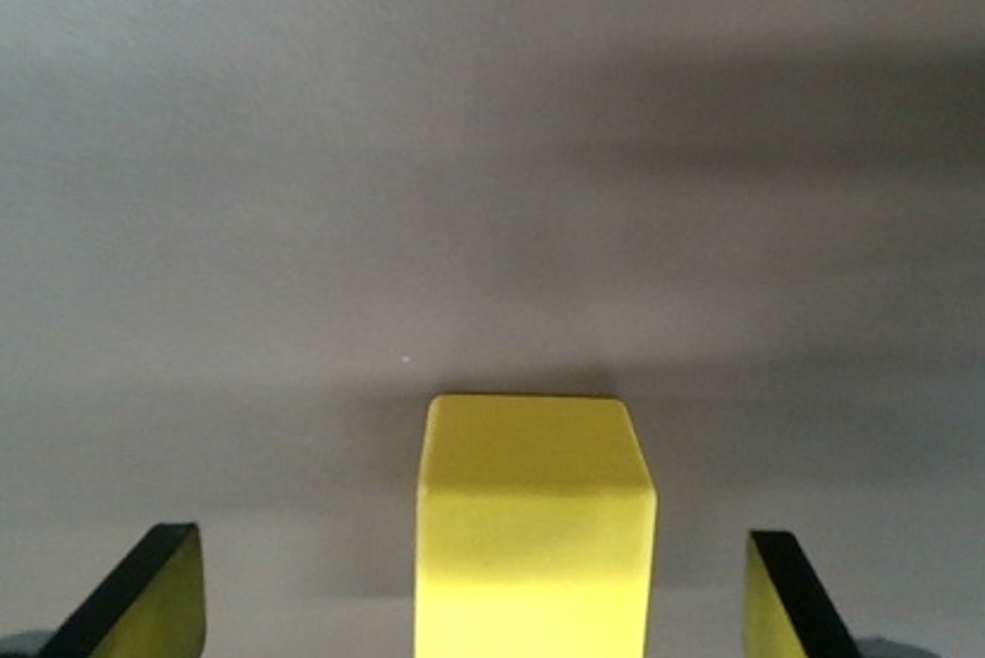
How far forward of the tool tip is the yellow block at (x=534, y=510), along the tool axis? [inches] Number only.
1.1
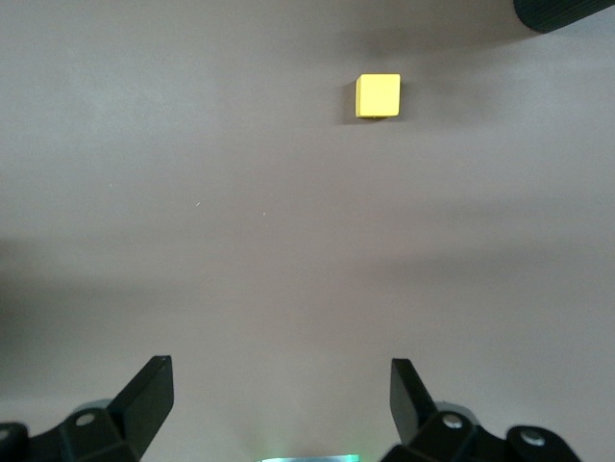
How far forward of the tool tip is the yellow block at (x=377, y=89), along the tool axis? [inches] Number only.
13.0
